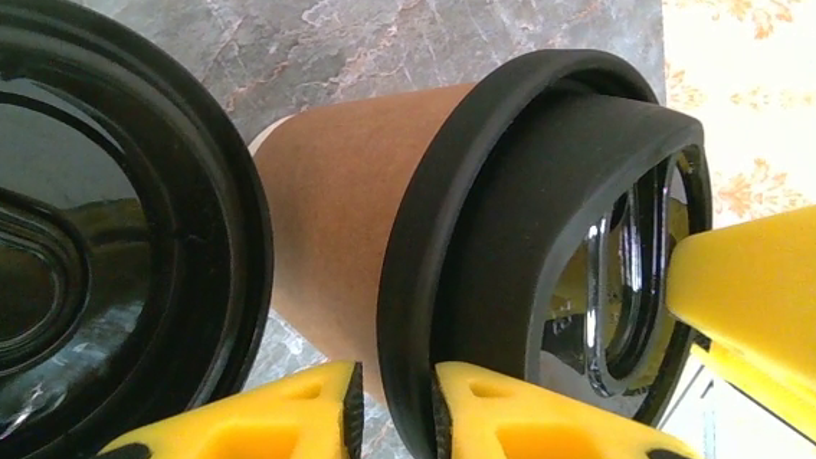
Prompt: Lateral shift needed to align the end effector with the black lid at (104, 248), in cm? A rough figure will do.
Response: 5 cm to the left

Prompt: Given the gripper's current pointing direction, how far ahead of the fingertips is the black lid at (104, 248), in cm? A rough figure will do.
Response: 2 cm

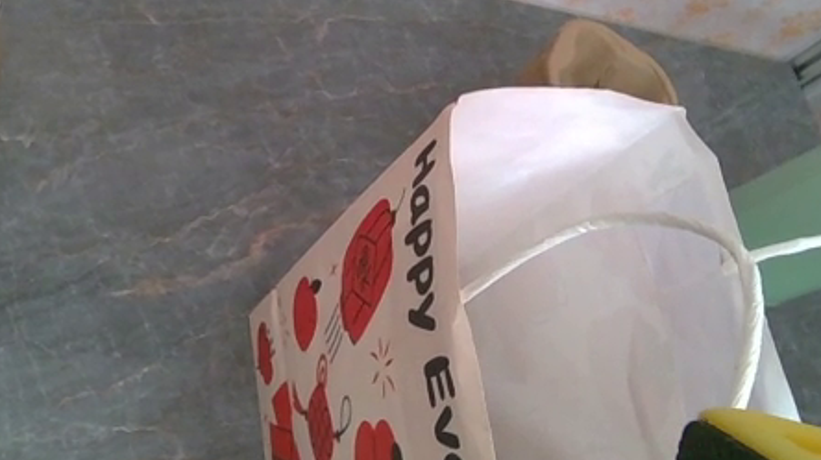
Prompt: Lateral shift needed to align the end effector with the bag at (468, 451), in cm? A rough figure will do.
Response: 4 cm to the right

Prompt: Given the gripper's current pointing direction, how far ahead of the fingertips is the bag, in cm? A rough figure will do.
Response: 8 cm

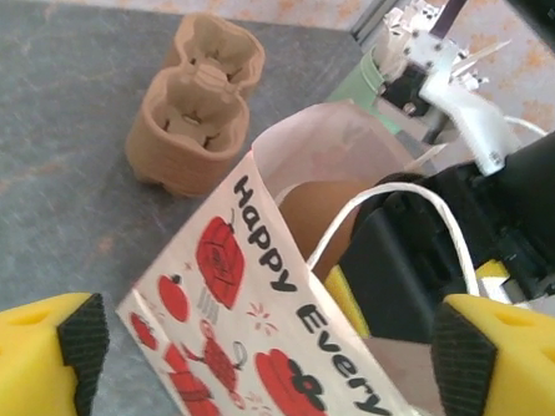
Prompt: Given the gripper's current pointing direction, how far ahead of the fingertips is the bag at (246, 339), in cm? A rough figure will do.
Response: 13 cm

